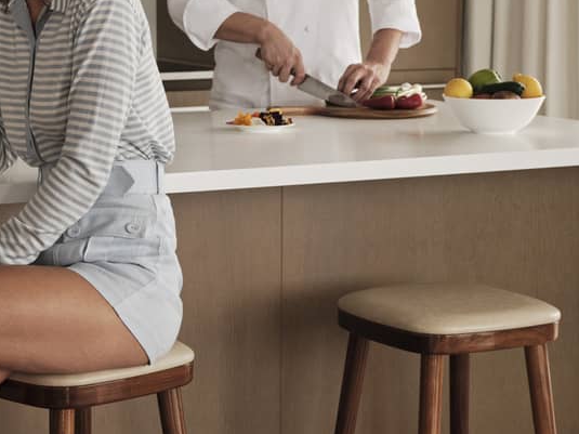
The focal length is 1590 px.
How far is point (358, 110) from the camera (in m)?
3.355
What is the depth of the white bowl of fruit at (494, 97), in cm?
310.2
